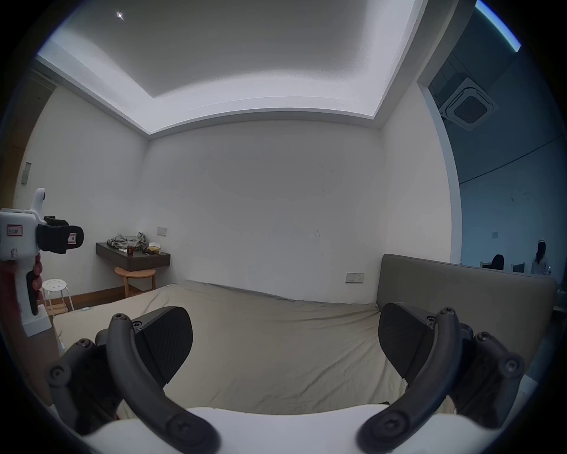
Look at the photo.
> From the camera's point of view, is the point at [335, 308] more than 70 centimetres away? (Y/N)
Y
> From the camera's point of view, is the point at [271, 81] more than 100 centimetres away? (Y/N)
Y
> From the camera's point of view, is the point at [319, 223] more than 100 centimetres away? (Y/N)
Y
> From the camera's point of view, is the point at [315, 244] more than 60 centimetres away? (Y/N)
Y
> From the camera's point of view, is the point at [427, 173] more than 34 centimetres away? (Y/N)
Y
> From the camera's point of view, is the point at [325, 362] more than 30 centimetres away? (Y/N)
Y
